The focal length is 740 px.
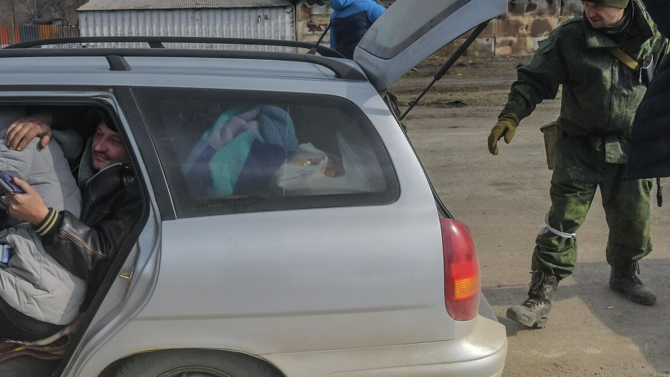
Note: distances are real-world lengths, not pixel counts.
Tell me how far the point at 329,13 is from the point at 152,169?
20.2 m

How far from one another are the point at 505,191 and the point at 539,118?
504 cm

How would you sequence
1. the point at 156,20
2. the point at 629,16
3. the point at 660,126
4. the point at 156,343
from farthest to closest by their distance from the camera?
the point at 156,20 > the point at 629,16 > the point at 660,126 > the point at 156,343

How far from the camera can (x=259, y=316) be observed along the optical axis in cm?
245

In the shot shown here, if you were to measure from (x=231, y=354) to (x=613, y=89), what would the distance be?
102 inches

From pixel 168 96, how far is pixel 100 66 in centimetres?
40

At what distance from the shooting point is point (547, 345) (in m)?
4.05

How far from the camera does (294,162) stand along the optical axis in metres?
2.59

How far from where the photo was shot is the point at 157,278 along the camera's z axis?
7.91 ft

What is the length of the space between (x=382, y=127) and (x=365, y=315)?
65 centimetres

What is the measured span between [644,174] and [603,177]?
3.26 feet

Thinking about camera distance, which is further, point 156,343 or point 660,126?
point 660,126

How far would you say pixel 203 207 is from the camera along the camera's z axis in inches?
98.1

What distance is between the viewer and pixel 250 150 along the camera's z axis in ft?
8.47

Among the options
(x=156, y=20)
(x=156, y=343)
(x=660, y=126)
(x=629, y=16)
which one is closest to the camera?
(x=156, y=343)

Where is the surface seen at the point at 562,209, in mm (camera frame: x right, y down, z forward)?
(1251, 115, 4253)

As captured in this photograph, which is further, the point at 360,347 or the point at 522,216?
the point at 522,216

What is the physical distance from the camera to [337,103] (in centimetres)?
263

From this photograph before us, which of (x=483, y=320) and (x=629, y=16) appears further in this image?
(x=629, y=16)

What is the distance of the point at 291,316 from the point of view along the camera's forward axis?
2461 millimetres

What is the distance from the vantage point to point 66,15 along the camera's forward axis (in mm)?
57494

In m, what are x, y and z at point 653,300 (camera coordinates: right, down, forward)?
(1.85, 0.65, 4.53)

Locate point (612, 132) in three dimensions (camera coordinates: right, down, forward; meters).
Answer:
(1.49, -0.30, 4.19)
